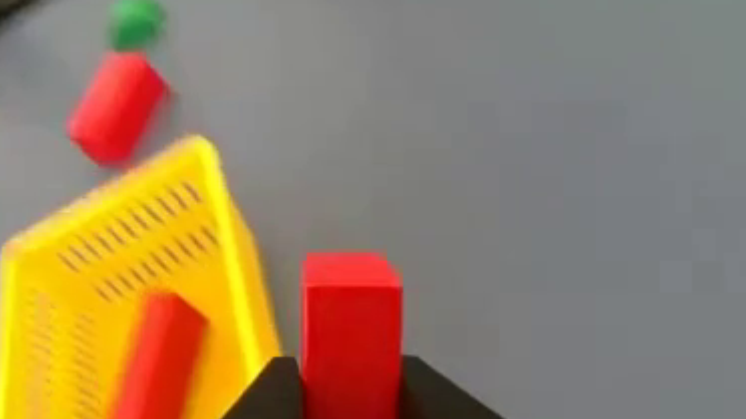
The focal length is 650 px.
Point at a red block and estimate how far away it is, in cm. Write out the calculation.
Pixel: (111, 117)
Edges: (90, 156), (143, 59)
Span in pixels = sqrt((143 - 90)^2 + (156 - 59)^2) = 111 px
Real span ≈ 6.5 cm
Depth = focal length * real span / span in pixels = 650 * 6.5 / 111 = 38.1 cm
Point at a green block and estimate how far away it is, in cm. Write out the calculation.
Pixel: (139, 17)
Edges: (111, 22), (163, 22)
Span in pixels = 163 - 111 = 52 px
Real span ≈ 3.5 cm
Depth = focal length * real span / span in pixels = 650 * 3.5 / 52 = 43.8 cm
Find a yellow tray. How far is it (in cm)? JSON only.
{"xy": [151, 235], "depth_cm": 29.2}
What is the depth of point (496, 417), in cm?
8.0
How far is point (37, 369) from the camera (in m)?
0.270
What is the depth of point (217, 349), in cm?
27.8
